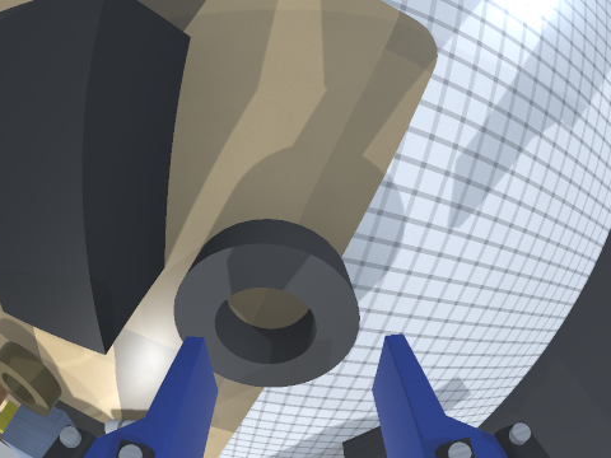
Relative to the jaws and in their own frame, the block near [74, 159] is 3.9cm left, 6.1cm up and 1.4cm back.
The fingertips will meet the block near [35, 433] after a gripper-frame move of 19.0cm left, 11.9cm down and 0.2cm forward.
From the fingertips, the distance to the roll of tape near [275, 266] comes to 3.0cm.
